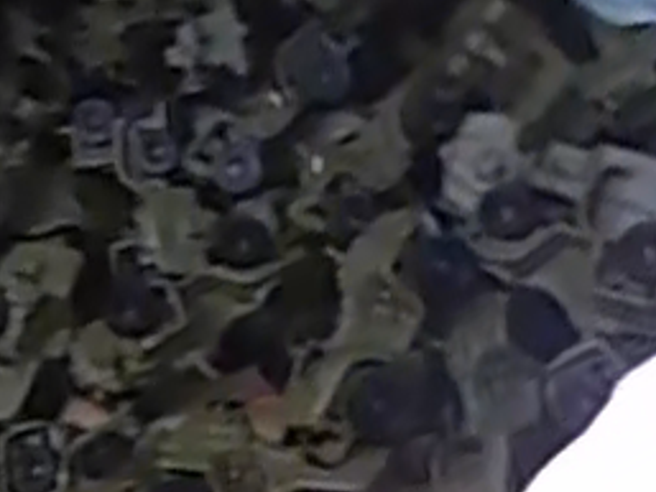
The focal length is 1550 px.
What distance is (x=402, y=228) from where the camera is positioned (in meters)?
1.106

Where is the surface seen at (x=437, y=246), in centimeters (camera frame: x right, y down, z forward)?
(7.7, 0.0, 110.7)

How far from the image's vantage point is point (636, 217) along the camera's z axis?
111.3cm

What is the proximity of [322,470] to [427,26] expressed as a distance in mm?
423

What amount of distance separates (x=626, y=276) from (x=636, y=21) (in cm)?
19.4

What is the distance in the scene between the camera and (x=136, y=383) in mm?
1222

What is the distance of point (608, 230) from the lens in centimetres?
111.1

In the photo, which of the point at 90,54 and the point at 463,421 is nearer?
the point at 463,421

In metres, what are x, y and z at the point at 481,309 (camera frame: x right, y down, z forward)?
(0.109, 0.046, 1.132)

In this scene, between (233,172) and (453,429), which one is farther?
(233,172)

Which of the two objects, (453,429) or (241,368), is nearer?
(453,429)

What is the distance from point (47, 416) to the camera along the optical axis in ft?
4.137

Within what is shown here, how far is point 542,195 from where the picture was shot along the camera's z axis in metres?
1.139

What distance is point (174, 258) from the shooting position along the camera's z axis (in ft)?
4.083

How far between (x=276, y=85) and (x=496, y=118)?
19.6cm

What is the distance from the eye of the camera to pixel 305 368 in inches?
44.48

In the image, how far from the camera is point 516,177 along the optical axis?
1.136 meters

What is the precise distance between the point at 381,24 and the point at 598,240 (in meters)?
0.320

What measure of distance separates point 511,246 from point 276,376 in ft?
0.812

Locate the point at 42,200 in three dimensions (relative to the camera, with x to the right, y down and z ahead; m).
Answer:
(-0.259, -0.042, 1.396)

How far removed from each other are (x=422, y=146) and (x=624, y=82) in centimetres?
17.2
